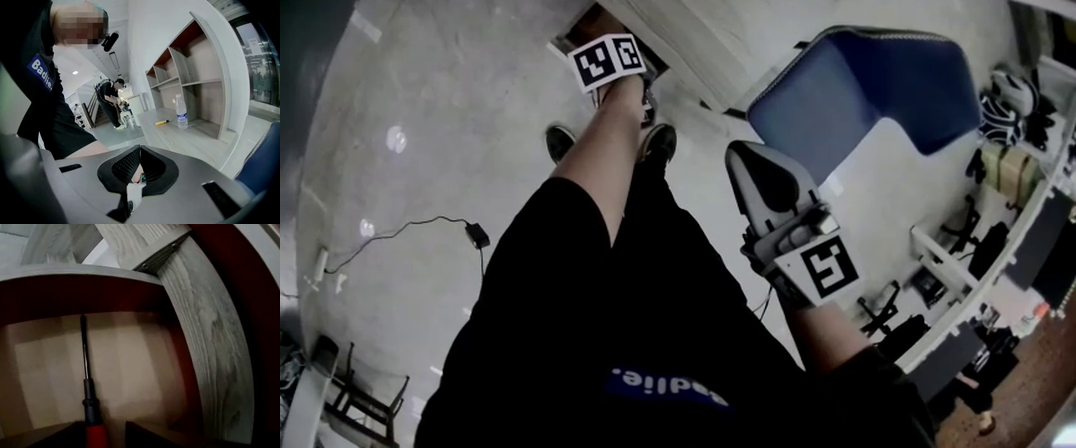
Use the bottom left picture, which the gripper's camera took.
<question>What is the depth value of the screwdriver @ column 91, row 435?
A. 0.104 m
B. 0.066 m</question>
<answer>B.</answer>
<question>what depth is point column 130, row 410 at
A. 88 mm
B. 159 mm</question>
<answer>A.</answer>
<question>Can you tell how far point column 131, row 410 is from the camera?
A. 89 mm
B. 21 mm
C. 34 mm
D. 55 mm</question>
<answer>A.</answer>
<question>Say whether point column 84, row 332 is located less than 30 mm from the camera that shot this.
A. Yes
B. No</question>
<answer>B.</answer>
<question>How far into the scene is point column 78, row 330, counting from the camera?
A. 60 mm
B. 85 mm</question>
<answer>B.</answer>
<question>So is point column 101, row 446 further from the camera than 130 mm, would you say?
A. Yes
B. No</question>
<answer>B.</answer>
